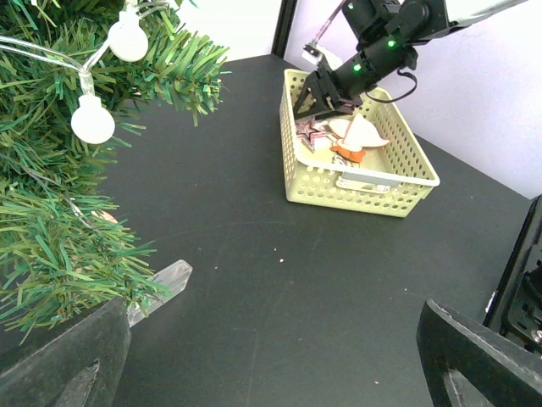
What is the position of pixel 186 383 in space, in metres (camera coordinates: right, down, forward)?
(-0.074, 0.154, 0.286)

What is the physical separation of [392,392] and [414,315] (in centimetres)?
10.1

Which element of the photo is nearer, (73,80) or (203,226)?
(73,80)

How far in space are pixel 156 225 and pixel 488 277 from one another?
1.492 ft

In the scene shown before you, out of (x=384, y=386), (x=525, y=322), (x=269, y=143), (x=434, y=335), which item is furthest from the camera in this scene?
(x=269, y=143)

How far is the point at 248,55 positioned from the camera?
893mm

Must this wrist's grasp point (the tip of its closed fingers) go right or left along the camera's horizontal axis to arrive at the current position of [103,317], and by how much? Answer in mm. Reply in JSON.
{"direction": "left", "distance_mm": 43}

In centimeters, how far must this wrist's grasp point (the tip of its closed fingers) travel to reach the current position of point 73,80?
11.8

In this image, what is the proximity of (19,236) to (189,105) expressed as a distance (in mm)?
103

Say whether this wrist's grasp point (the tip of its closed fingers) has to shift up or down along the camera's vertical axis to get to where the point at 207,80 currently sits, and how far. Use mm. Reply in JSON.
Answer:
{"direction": "up", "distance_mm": 94}

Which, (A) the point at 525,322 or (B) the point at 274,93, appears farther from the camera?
(B) the point at 274,93

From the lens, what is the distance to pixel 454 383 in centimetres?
7.9

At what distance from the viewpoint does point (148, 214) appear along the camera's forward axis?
1.337 ft

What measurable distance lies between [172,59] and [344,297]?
0.316 metres

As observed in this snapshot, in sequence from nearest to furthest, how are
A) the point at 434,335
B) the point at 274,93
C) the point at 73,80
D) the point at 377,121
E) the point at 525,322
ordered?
1. the point at 434,335
2. the point at 73,80
3. the point at 525,322
4. the point at 377,121
5. the point at 274,93

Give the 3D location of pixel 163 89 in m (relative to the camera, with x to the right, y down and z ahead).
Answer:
(-0.053, -0.057, 0.160)

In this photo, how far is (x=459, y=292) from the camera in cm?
42.9

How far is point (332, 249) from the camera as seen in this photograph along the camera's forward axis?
0.434 meters

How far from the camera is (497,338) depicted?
2.73 inches

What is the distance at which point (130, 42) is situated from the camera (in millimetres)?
136

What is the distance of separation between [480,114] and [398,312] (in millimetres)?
523

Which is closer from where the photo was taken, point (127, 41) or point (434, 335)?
point (434, 335)

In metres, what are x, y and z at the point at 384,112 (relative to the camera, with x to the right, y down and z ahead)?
(0.218, -0.182, 0.642)

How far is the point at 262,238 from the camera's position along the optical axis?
0.420 metres

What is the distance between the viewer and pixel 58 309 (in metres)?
0.154

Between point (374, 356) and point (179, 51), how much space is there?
33.1 cm

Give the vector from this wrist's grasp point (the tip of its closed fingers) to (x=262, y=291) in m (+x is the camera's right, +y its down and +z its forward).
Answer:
(-0.011, 0.061, 0.272)
